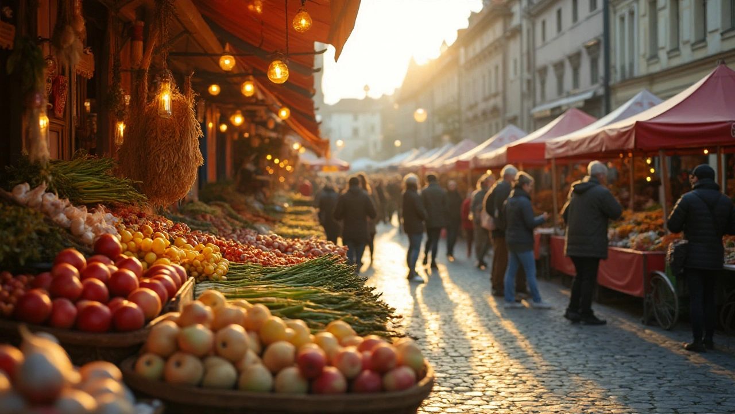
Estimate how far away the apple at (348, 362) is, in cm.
309.2
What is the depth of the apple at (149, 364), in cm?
303.7
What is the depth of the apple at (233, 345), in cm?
304.7
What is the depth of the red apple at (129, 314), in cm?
335.2
